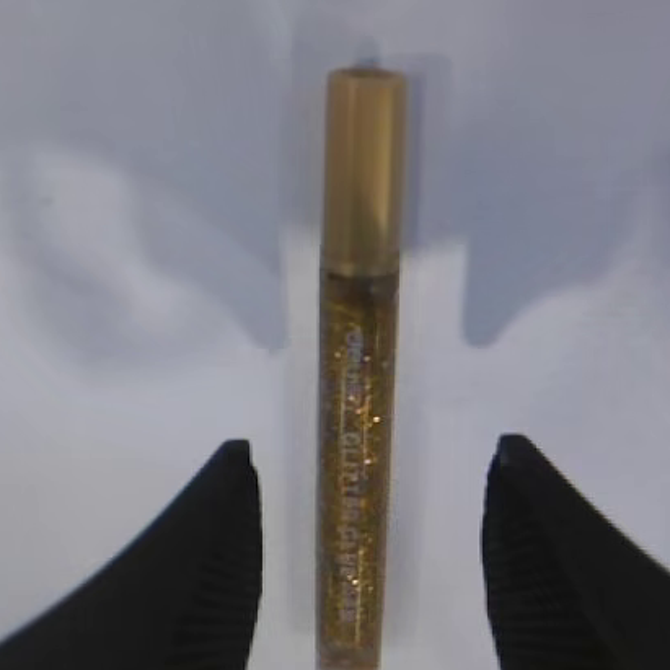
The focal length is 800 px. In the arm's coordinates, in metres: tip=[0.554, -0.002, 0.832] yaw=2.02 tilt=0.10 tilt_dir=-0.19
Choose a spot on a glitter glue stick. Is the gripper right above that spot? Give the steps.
Glitter glue stick: at (359, 374)
Spot straight below the gripper: (374, 369)
Offset right in the picture ~ -0.004 m
Offset up in the picture ~ 0.000 m
Picture right, in the arm's axes = (cos(yaw), sin(yaw)) = (cos(2.02), sin(2.02)) = (-0.434, 0.901)
Picture up, in the arm's axes = (-sin(yaw), cos(yaw)) = (-0.901, -0.434)
Move = offset right * picture right + offset up * picture up = -0.004 * (-0.434, 0.901) + 0.000 * (-0.901, -0.434) = (0.002, -0.004) m
Goal = tip + move = (0.554, -0.002) + (0.002, -0.004) = (0.556, -0.006) m
Distance to move = sqrt(0.002**2 + (-0.004)**2) = 0.004 m
Lined up (within 0.02 m)? 0.004 < 0.02, so yes
